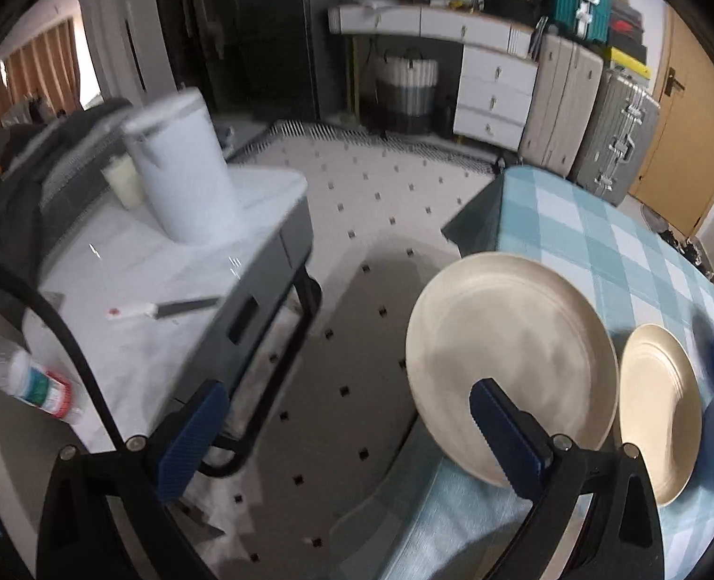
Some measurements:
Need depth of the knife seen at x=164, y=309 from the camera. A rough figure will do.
0.33m.
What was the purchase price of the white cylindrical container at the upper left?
The price of the container cannot be determined from the photo.
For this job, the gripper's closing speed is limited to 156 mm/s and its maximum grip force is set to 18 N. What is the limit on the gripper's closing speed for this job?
The gripper's closing speed is limited to 156 mm/s.
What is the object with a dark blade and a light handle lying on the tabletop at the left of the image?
It is a knife.
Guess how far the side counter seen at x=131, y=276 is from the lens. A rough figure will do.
0.37m.
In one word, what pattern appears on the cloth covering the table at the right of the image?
Checkered
